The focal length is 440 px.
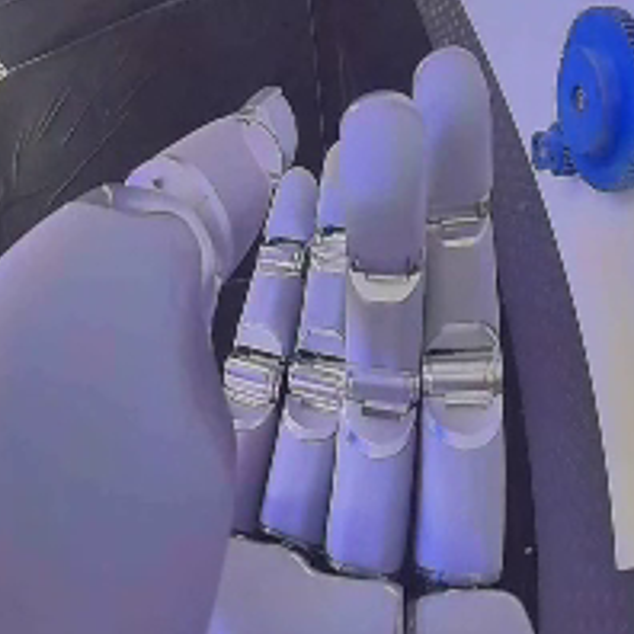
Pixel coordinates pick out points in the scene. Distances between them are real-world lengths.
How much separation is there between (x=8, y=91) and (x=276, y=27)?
0.862 m

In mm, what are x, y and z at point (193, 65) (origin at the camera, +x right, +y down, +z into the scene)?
(-266, -471, 907)

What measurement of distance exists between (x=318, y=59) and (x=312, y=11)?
0.136m

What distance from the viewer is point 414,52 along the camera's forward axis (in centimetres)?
82.8

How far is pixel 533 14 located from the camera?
203 millimetres

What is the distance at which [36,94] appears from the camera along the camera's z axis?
97.9 cm

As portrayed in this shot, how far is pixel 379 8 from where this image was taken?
879 millimetres

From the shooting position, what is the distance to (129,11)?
101.2cm

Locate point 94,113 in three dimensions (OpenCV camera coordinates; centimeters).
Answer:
(-53.3, -41.0, 91.7)

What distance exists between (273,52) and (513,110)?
75.2cm

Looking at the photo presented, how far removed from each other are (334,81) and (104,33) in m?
0.704

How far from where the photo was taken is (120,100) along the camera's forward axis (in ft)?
2.994

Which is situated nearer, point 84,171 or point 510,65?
point 510,65

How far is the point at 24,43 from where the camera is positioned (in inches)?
38.96

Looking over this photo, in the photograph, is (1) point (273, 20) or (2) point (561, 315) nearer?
(2) point (561, 315)

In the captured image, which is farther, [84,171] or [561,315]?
[84,171]

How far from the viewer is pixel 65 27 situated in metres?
0.996

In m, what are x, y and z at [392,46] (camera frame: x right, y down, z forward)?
(0.176, -0.434, 0.838)

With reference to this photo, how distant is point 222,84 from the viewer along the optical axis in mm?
875

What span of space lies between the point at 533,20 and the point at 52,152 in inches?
41.52

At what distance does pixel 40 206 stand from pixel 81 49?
0.446 metres
